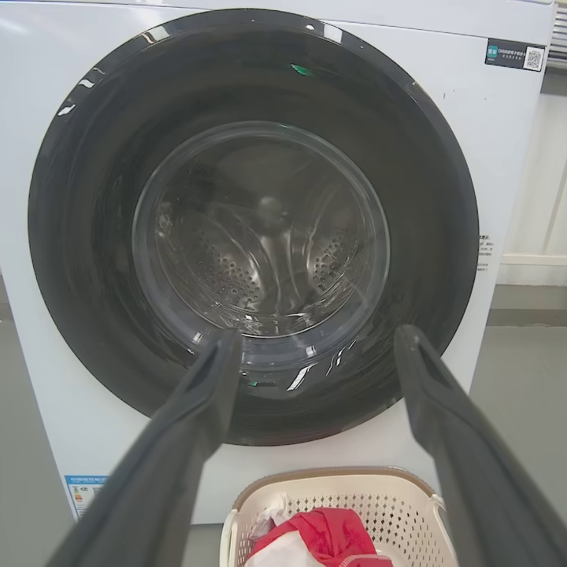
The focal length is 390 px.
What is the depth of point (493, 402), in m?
1.017
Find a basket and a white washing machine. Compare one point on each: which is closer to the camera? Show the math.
Basket: pixel (396, 502), depth ≈ 61.5 cm
White washing machine: pixel (249, 156), depth ≈ 45.2 cm
Depths: 45.2 < 61.5
Closer to the camera: white washing machine
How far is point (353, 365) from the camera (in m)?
0.529
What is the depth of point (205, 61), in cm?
36.3
